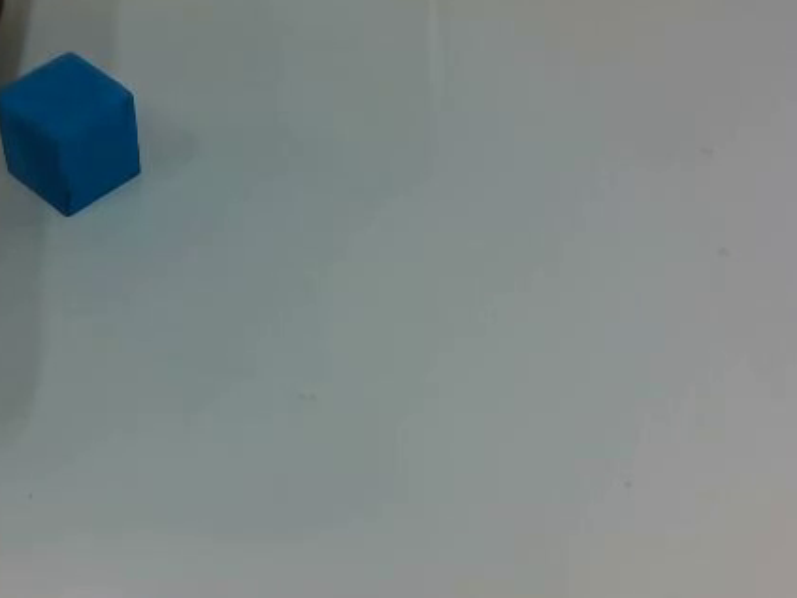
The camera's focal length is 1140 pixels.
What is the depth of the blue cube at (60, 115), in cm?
54.1
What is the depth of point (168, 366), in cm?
50.7
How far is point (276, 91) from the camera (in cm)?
63.4
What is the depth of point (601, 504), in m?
0.458
